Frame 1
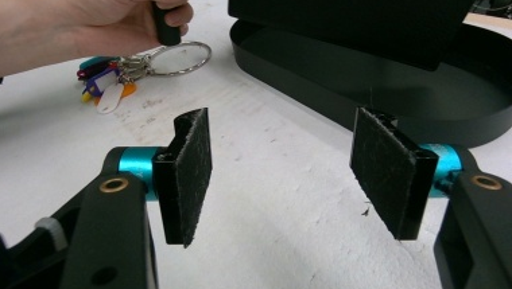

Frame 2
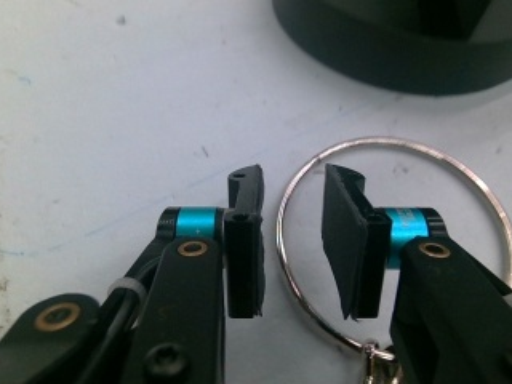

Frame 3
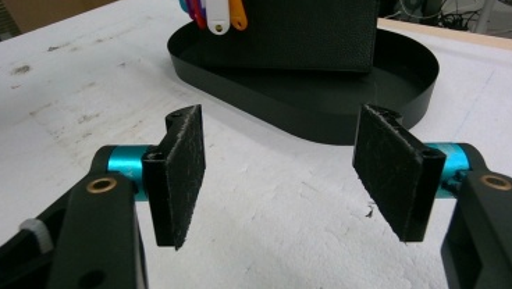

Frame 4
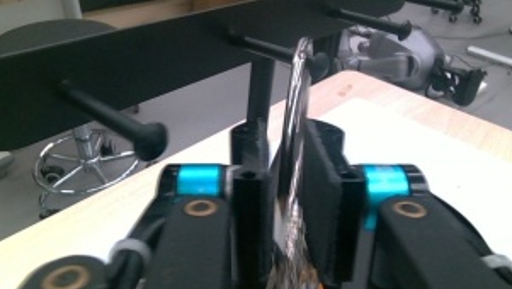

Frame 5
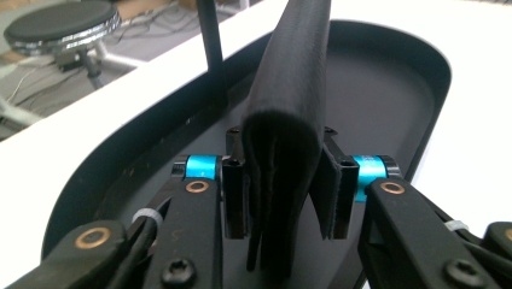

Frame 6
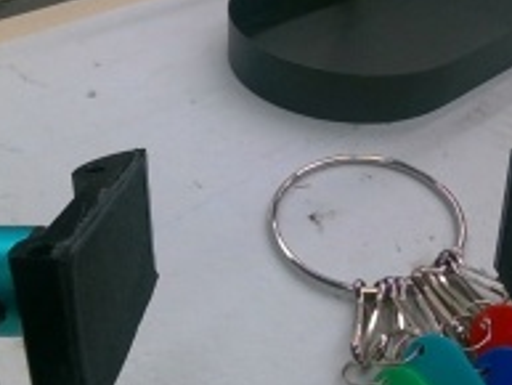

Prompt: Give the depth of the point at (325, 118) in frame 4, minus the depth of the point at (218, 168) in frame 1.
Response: 22.9 centimetres

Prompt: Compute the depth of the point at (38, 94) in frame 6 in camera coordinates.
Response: 33.4 centimetres

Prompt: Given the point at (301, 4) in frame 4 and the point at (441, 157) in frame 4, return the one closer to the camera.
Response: the point at (301, 4) in frame 4

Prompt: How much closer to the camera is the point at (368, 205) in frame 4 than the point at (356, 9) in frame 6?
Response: 34.1 centimetres

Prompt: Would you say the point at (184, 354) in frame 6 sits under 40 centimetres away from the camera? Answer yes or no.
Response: yes

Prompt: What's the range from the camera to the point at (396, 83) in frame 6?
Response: 29.8 centimetres

